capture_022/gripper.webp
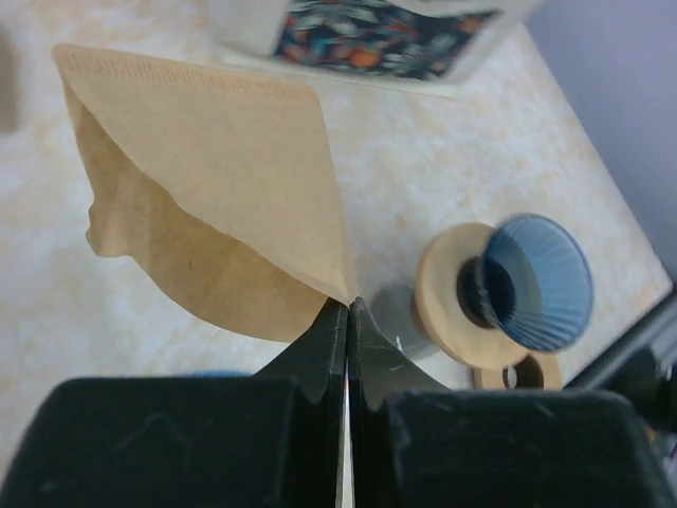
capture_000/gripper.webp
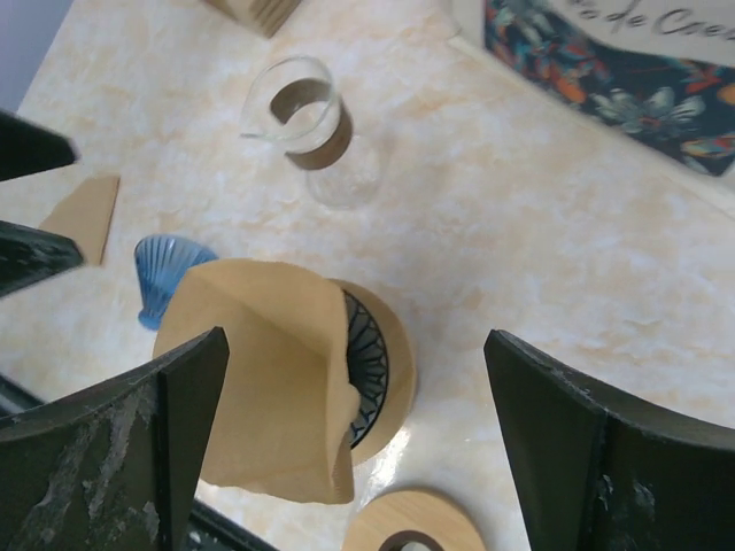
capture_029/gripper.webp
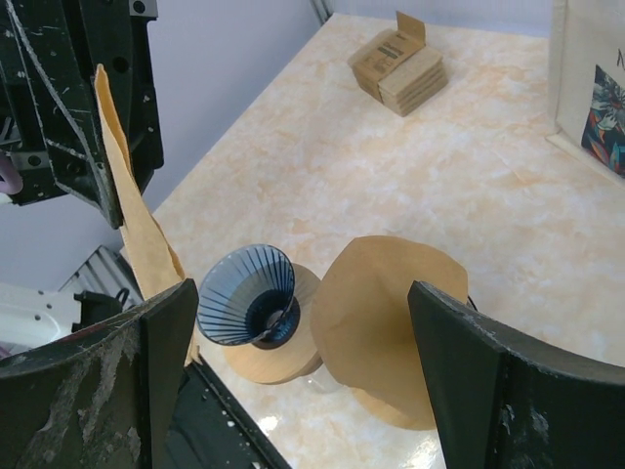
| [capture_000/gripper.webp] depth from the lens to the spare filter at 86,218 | 21.6 inches |
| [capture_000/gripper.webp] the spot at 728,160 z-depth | 12.7 inches |
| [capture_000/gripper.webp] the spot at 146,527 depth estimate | 3.7 inches |
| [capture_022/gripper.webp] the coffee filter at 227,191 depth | 5.0 inches |
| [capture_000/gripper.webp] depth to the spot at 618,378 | 14.3 inches |
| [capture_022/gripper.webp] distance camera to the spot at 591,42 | 27.0 inches |
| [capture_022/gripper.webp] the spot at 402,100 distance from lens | 21.7 inches |
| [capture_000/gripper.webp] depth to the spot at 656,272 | 14.6 inches |
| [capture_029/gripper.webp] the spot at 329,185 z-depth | 24.4 inches |
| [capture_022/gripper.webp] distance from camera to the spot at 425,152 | 21.3 inches |
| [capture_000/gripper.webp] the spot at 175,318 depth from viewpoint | 8.3 inches |
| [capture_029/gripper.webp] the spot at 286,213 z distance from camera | 24.8 inches |
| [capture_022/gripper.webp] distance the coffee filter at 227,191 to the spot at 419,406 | 4.2 inches |
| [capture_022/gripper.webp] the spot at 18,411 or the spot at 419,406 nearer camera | the spot at 419,406 |
